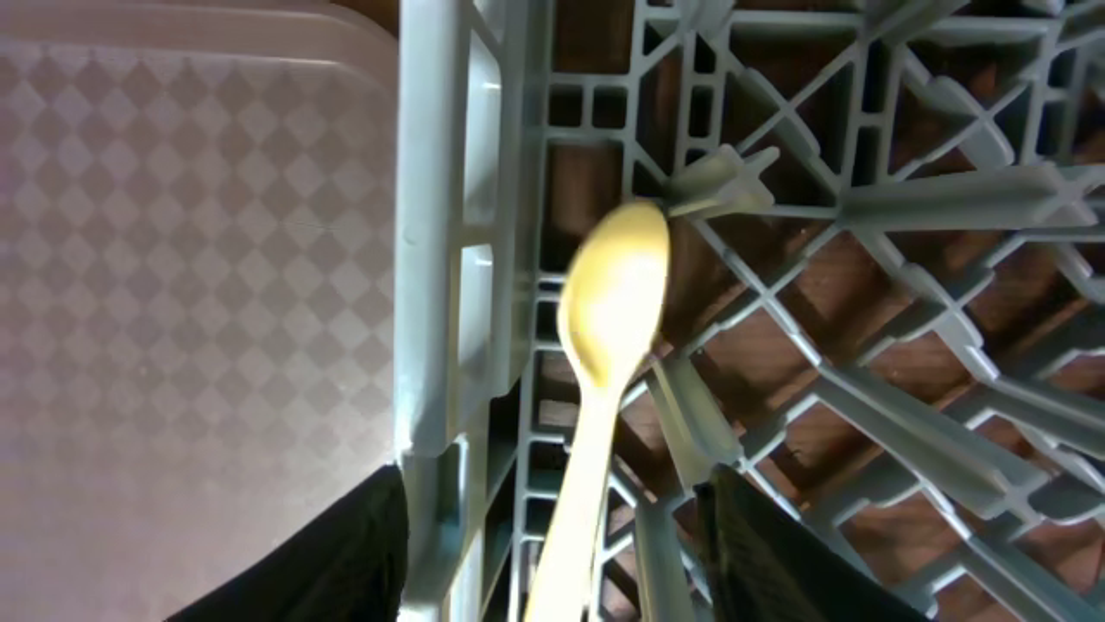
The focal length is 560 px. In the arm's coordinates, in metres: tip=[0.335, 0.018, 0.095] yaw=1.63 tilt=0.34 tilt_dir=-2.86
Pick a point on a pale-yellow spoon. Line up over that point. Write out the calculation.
Pale-yellow spoon: at (606, 337)
Spot straight below the gripper: (570, 382)
Offset right in the picture ≈ 0.011 m
Offset up in the picture ≈ 0.020 m
Picture right, in the arm's axes = (cos(yaw), sin(yaw)) = (cos(1.63), sin(1.63)) = (-0.059, 0.998)
Picture up, in the arm's axes = (-sin(yaw), cos(yaw)) = (-0.998, -0.059)
Move = offset right × picture right + offset up × picture up = 0.011 × (-0.059, 0.998) + 0.020 × (-0.998, -0.059) = (-0.021, 0.010) m
New position = tip + move = (0.335, 0.018) + (-0.021, 0.010) = (0.314, 0.028) m
Distance to move = √((-0.021)² + 0.010²) = 0.023 m
Already lined up (within 0.02 m)? 0.023 ≥ 0.02, so no
